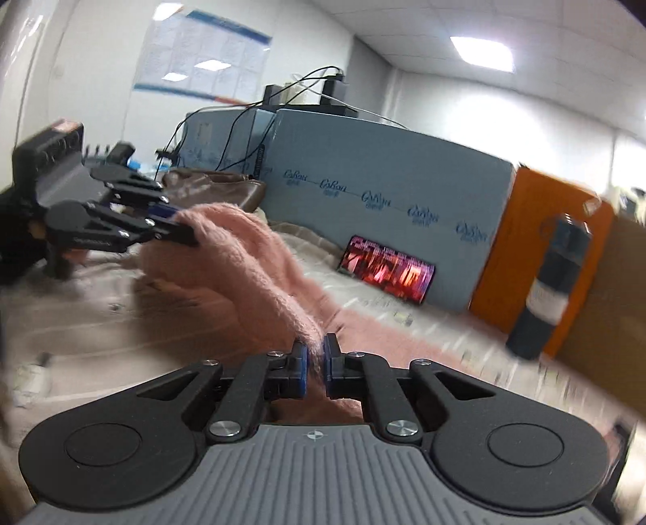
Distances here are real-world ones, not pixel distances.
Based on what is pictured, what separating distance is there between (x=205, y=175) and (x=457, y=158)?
48.4 centimetres

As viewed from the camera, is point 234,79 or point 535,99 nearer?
point 234,79

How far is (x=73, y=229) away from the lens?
0.183 meters

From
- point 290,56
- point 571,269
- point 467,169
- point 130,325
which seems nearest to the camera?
point 130,325

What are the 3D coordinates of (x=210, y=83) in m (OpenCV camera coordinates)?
(-0.866, -1.557, 2.086)

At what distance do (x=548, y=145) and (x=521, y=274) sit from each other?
3.716 m

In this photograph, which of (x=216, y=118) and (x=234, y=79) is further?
(x=234, y=79)

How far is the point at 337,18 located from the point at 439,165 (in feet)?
11.203

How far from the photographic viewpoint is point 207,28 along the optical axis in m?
1.782

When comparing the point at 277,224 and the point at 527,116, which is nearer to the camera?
the point at 277,224

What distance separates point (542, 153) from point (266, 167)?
3.795 m

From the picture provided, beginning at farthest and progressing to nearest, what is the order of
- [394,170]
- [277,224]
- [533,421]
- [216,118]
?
[216,118] > [277,224] > [394,170] > [533,421]

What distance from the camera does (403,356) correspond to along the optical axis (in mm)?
287

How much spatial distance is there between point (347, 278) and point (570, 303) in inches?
15.46

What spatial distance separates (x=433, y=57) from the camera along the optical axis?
2.897 m

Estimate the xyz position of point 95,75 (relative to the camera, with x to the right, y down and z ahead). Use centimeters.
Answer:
(-152.8, -136.0, 136.2)

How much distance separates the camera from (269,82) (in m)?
2.487

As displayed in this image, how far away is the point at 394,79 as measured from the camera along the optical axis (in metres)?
3.772

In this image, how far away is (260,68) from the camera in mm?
2338

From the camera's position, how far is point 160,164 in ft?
3.314

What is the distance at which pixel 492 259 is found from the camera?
1.466ft

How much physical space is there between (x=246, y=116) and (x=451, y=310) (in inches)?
24.06

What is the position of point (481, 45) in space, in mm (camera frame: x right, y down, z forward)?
(1728, -2284, 2064)
